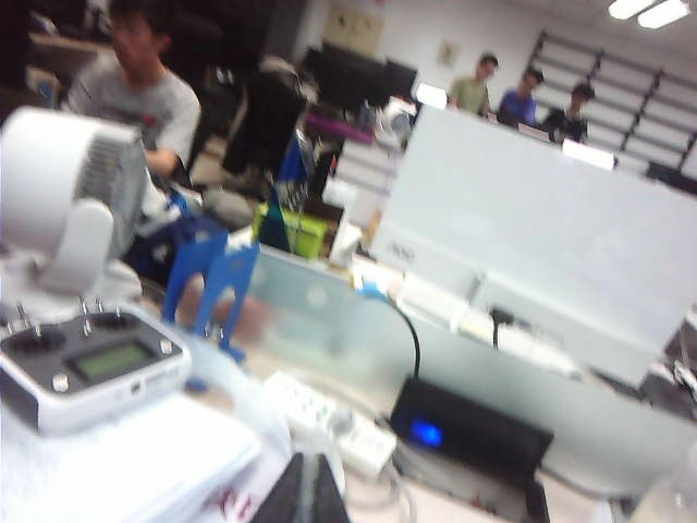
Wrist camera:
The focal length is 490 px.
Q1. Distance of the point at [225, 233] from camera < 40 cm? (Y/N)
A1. N

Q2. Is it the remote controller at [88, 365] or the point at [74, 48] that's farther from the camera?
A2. point at [74, 48]

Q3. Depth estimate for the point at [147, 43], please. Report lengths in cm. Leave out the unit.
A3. 163.9

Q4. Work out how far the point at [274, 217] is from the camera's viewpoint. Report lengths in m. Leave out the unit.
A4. 0.902

